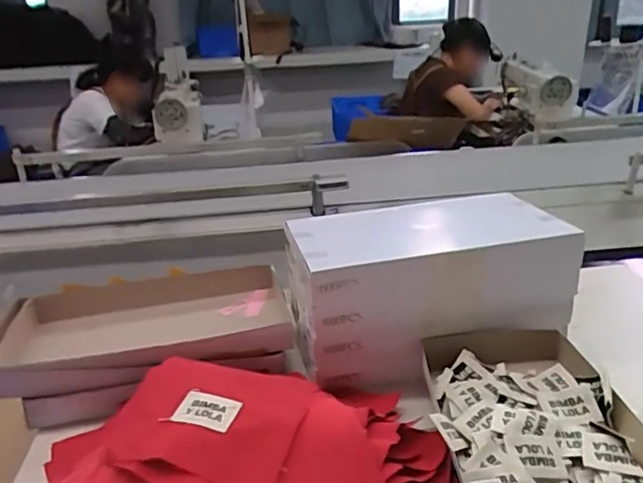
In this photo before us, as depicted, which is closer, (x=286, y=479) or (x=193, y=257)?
(x=286, y=479)

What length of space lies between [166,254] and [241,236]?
15.9cm

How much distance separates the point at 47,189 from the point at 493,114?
2114 millimetres

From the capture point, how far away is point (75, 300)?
2.275 ft

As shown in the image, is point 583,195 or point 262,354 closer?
point 262,354

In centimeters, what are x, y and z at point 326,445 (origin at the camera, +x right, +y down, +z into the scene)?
(0.4, 16.1, 43.5)

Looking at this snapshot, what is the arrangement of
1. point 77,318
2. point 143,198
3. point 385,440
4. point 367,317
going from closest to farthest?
point 385,440, point 367,317, point 77,318, point 143,198

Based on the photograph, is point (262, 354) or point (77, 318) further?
point (77, 318)

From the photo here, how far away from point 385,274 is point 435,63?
2.454 metres

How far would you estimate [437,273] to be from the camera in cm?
58.3

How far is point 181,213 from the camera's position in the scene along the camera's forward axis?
115.9 centimetres

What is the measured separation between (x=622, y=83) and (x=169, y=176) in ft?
6.521

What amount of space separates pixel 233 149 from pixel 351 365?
1.303 meters

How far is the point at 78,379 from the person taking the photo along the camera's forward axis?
1.867 ft

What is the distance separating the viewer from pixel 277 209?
120.2 cm

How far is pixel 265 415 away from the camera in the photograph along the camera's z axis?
448mm

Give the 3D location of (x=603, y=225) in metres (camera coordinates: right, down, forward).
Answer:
(0.660, -0.036, 1.289)

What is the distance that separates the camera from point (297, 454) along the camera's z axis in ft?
1.391

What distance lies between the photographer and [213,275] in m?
0.753

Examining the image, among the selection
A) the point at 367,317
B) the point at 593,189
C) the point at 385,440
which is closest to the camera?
the point at 385,440

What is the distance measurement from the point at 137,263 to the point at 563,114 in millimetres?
2042

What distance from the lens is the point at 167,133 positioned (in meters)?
1.932

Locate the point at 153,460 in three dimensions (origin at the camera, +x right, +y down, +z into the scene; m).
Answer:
(-0.125, 0.162, 0.409)
